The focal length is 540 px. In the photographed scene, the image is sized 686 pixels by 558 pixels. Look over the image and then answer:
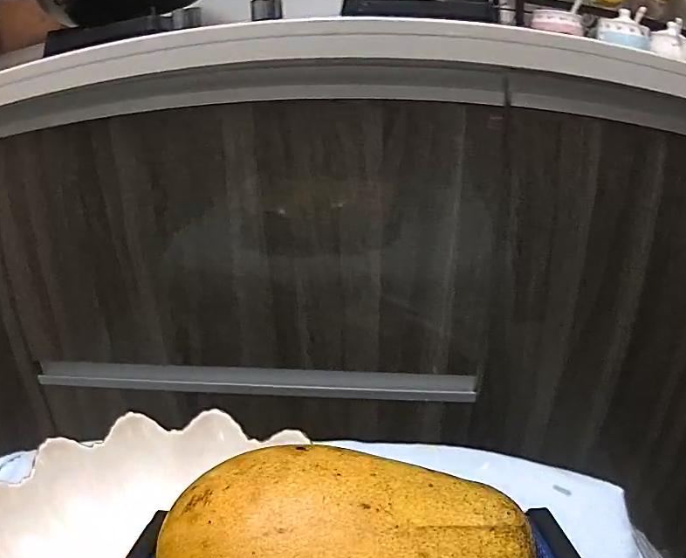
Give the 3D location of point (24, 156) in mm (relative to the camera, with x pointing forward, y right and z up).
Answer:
(538, -364, 156)

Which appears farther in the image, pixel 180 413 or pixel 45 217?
pixel 180 413

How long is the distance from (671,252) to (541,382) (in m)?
0.22

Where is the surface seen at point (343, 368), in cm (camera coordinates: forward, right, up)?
(61.7, 0.1, -10.3)

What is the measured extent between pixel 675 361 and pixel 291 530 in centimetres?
65.1

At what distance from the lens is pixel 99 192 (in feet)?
1.81

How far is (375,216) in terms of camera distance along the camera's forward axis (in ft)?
1.78

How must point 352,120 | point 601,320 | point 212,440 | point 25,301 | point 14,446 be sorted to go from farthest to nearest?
point 14,446
point 25,301
point 601,320
point 352,120
point 212,440

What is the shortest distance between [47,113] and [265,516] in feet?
1.91

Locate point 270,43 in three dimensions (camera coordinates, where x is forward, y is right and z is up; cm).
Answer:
(46.2, -6.6, 22.0)

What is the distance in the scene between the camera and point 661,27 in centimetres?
67.9

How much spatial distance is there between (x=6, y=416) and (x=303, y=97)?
63.8 centimetres

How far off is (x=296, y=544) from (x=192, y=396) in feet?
1.96

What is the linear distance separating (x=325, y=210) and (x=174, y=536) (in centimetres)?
47.5

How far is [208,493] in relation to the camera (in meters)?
0.09

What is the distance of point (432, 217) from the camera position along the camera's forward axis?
1.767 ft

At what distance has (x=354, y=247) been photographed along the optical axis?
0.56 meters

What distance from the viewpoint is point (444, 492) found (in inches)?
3.68

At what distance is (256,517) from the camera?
0.270 ft

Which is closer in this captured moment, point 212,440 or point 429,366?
point 212,440

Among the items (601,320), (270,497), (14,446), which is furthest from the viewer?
(14,446)

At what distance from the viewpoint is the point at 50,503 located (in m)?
0.31

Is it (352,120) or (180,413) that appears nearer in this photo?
(352,120)
